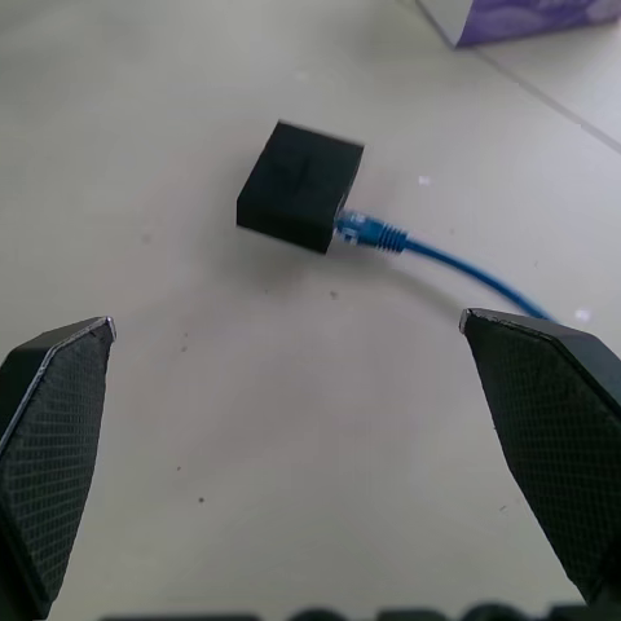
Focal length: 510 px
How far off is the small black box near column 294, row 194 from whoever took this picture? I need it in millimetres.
Approx. 224mm
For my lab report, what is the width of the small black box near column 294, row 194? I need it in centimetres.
Approx. 4.3cm
